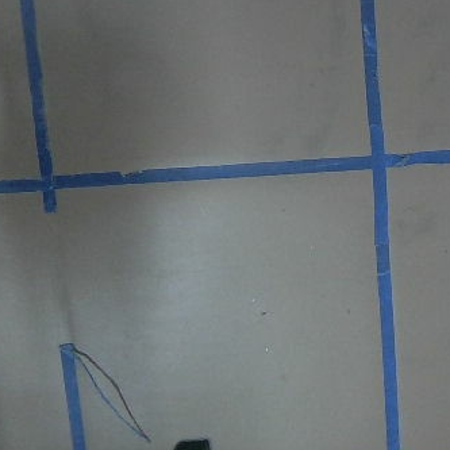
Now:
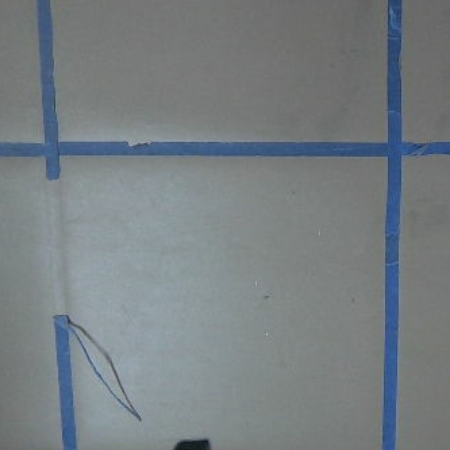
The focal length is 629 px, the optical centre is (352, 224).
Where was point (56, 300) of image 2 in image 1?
[60, 329]
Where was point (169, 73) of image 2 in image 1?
[156, 103]
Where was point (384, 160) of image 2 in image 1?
[369, 172]
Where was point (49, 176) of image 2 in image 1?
[47, 209]
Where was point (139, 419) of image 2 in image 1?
[149, 441]
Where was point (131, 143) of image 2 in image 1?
[124, 173]
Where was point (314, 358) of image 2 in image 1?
[314, 370]
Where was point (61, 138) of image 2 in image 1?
[56, 172]
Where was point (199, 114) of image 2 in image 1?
[187, 140]
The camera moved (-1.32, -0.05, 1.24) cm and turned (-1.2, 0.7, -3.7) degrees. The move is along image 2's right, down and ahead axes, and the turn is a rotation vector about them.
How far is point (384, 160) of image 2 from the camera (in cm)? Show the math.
Same point in image 1: (369, 172)
Lens distortion: small
Corrected for the turn = (369, 172) rotated by (1.2, -0.7, 3.7) degrees = (365, 160)
Shift in x = 365 - 384 = -19 px
Pixels from centre = 365 - 352 = 13 px
Depth = (focal length · move right - pixels from centre · move ahead) / shift = (629 · (-1.32) - 13 · 1.24) / (-19) = (-830.28 - 16.12) / (-19) = -846.4 / (-19) = 44.5 cm
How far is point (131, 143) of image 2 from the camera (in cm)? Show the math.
Same point in image 1: (124, 173)
Lens distortion: small
Corrected for the turn = (124, 173) rotated by (1.2, -0.7, 3.7) degrees = (119, 144)
Shift in x = 119 - 131 = -12 px
Pixels from centre = 119 - 352 = -233 px
Depth = (focal length · move right - pixels from centre · move ahead) / shift = (629 · (-1.32) - (-233) · 1.24) / (-12) = (-830.28 - (-288.92)) / (-12) = -541.36 / (-12) = 45.1 cm
